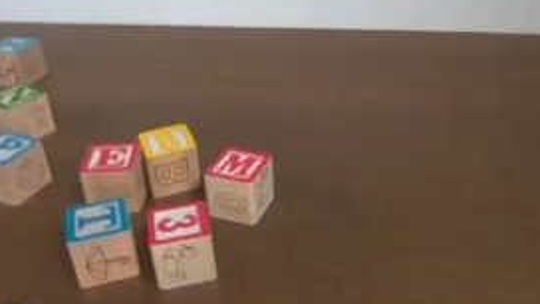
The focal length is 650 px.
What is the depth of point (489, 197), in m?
0.403
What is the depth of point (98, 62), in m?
0.561
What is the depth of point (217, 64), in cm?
56.2
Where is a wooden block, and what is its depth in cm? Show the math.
Pixel: (239, 173)
Opposite edges: (240, 150), (240, 221)
Apparent span = 221 - 150 = 71 px
Actual span ≈ 4.2 cm
Distance = focal length · actual span / apparent span = 650 · 4.2 / 71 = 38.5 cm
